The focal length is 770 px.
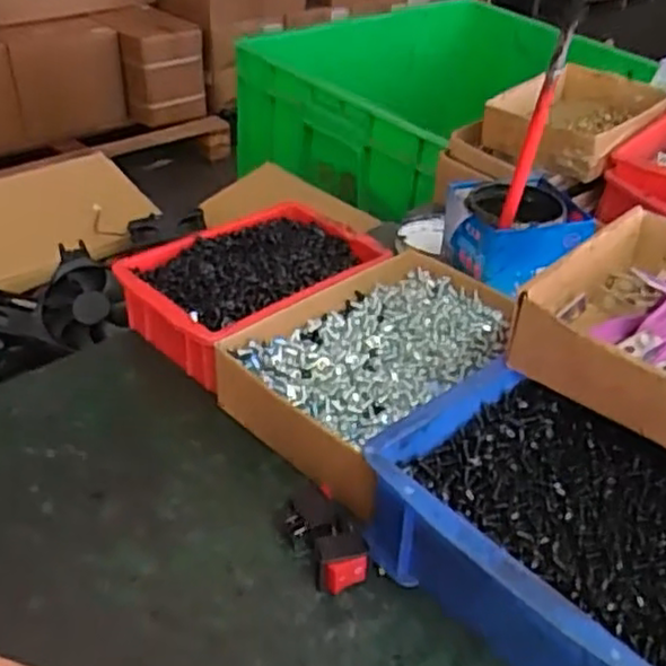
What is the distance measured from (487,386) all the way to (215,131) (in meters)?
2.304

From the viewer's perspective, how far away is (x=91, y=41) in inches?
96.65

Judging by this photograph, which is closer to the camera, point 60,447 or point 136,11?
point 60,447

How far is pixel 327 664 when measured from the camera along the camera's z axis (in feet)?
1.343

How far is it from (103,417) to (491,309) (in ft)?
0.999

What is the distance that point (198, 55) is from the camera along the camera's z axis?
254.9 centimetres

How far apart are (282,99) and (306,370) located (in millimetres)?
676

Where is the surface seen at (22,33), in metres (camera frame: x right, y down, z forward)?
(-0.966, -0.931, 2.447)

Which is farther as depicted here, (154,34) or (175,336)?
(154,34)

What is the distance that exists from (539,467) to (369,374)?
0.149 meters

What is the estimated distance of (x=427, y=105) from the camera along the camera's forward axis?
62.16 inches

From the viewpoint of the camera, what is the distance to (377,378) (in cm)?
55.7

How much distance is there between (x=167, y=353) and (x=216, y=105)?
90.54 inches

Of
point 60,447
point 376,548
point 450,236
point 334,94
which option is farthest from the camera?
point 334,94

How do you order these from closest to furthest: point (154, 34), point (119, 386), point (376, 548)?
point (376, 548)
point (119, 386)
point (154, 34)

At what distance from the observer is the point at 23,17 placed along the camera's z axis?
8.165 ft

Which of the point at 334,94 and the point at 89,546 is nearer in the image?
the point at 89,546

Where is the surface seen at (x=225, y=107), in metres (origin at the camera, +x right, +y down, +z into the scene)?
(-0.374, -0.782, 2.710)

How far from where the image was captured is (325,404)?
0.509 m

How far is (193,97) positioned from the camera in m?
2.590

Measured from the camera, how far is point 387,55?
1476 millimetres

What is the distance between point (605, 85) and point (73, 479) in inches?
27.77

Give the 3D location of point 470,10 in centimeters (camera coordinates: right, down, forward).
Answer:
(25.1, -58.9, 141.9)
